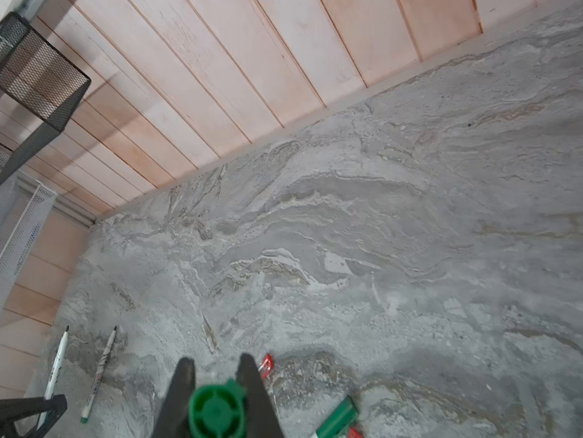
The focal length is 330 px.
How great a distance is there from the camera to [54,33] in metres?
0.437

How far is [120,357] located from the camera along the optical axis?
51.5cm

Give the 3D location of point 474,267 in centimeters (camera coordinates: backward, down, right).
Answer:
(-32.6, 3.6, 14.8)

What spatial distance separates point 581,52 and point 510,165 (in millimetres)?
121

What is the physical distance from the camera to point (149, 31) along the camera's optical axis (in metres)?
0.439

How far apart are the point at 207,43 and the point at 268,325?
1.230 ft

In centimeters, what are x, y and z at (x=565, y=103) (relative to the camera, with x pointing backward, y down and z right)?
(-34.9, -9.9, 23.5)

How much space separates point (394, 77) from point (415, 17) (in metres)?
0.075

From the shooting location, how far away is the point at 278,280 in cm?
42.3

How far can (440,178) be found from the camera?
0.376m

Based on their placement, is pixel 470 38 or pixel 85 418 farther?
pixel 85 418

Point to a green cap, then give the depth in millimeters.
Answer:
[217,411], 72 millimeters

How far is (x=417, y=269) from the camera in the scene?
1.141ft

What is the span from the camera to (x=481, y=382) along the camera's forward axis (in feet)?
0.952

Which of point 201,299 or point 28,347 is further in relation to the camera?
point 28,347

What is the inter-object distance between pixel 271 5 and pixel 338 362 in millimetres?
397

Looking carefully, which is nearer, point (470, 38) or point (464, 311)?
point (464, 311)

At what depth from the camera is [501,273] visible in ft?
1.032
